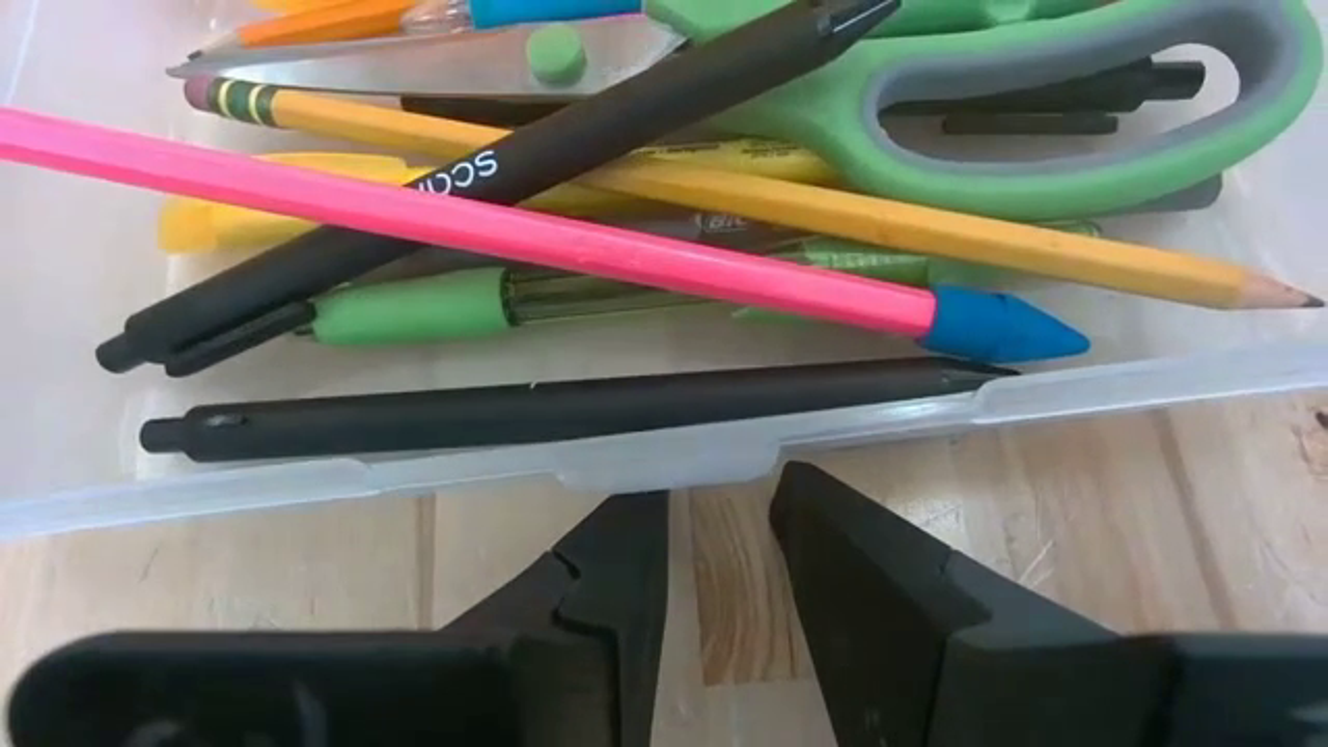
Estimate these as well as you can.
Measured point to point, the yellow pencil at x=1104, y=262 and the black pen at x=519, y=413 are 8.2 centimeters apart.
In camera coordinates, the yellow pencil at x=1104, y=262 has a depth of 8.6 centimeters.
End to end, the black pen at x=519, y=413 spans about 12.9 centimeters.
